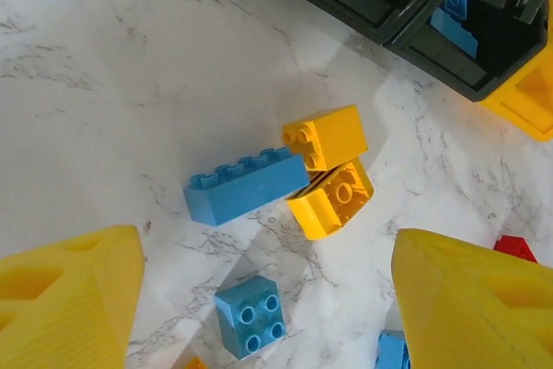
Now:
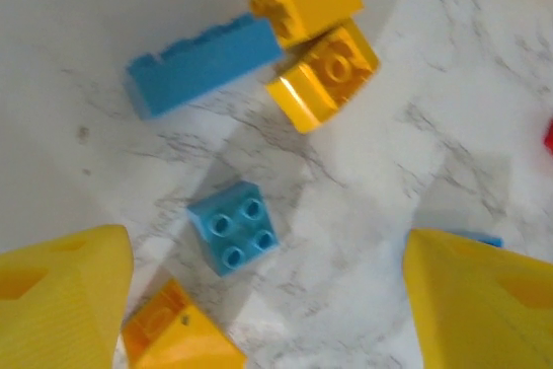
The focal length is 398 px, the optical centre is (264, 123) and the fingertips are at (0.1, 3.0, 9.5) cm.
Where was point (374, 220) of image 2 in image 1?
[355, 317]
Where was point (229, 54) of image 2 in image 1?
[272, 181]
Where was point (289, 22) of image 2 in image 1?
[314, 156]
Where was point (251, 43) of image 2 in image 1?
[289, 173]
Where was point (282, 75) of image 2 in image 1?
[302, 194]
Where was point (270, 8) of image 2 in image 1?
[300, 143]
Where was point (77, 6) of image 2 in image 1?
[160, 127]
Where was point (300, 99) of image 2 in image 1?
[313, 214]
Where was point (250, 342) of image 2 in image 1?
out of view
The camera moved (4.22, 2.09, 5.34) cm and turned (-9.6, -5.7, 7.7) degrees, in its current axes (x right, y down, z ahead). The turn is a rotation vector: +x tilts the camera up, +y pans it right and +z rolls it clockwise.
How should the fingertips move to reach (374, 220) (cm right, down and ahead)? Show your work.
Match in image 1: (355, 317)
Lens distortion: small
Without the rotation = (355, 317) rotated by (9.6, 5.7, -7.7) degrees = (411, 229)
Parallax in x = 411 - 374 = 37 px
Pixels from centre = 411 - 264 = 147 px
Depth = (focal length * move right - pixels from centre * move ahead) / parallax = (398 * 4.22 - 147 * 5.34) / 37 = (1679.56 - 784.98) / 37 = 894.58 / 37 = 24.2 cm
Right of the camera = (x - centre x) * depth / focal length = (374 - 264) * 24.2 / 398 = 6.7 cm
Down from the camera = (y - centre y) * depth / focal length = (220 - 123) * 24.2 / 398 = 5.9 cm
From the fingertips = (right, down, depth) - fingertips = (6.7, 5.9, 24.2) - (0.1, 3.0, 9.5) = (6.6, 2.9, 14.7) cm
Between the fingers? no
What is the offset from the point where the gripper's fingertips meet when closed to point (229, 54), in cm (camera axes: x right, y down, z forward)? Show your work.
Match in image 1: (272, 181)
Lens distortion: small
Without the rotation = (272, 181) rotated by (9.6, 5.7, -7.7) degrees = (315, 110)
Parallax in x = 315 - 229 = 86 px
Pixels from centre = 315 - 264 = 51 px
Depth = (focal length * move right - pixels from centre * move ahead) / parallax = (398 * 4.22 - 51 * 5.34) / 86 = (1679.56 - 272.34) / 86 = 1407.22 / 86 = 16.4 cm
Right of the camera = (x - centre x) * depth / focal length = (229 - 264) * 16.4 / 398 = -1.4 cm
Down from the camera = (y - centre y) * depth / focal length = (54 - 123) * 16.4 / 398 = -2.8 cm
From the fingertips = (right, down, depth) - fingertips = (-1.4, -2.8, 16.4) - (0.1, 3.0, 9.5) = (-1.5, -5.8, 6.9) cm
Between the fingers? no
